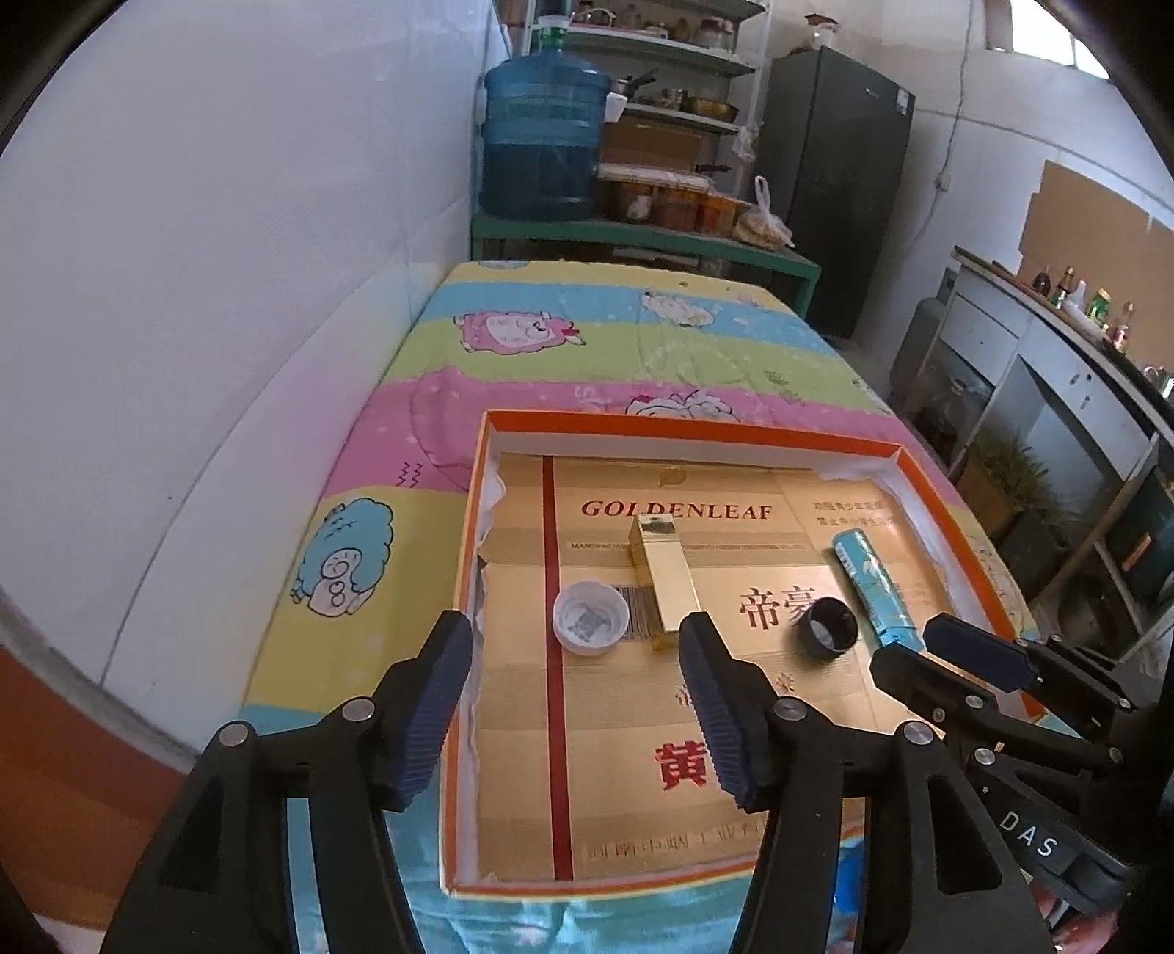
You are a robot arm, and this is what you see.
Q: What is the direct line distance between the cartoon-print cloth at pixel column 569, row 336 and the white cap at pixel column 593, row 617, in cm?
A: Taking depth into account, the cartoon-print cloth at pixel column 569, row 336 and the white cap at pixel column 593, row 617 are 30.3 centimeters apart.
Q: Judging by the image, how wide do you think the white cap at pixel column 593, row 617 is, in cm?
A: The span of the white cap at pixel column 593, row 617 from edge to edge is 3.1 centimeters.
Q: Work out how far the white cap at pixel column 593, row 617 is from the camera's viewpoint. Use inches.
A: The white cap at pixel column 593, row 617 lies at roughly 7.1 inches from the camera.
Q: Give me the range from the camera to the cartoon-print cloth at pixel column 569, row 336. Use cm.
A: Measured from the camera, the cartoon-print cloth at pixel column 569, row 336 is 40.4 centimeters away.
